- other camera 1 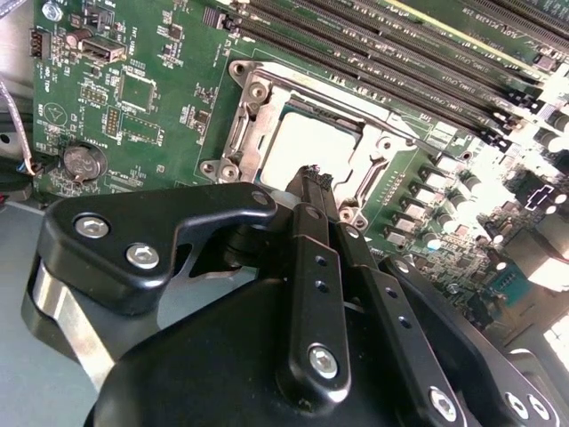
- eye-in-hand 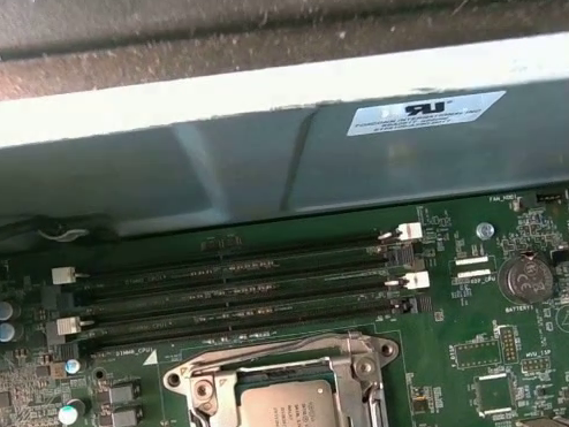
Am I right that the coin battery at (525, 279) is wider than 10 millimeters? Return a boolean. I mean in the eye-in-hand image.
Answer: true
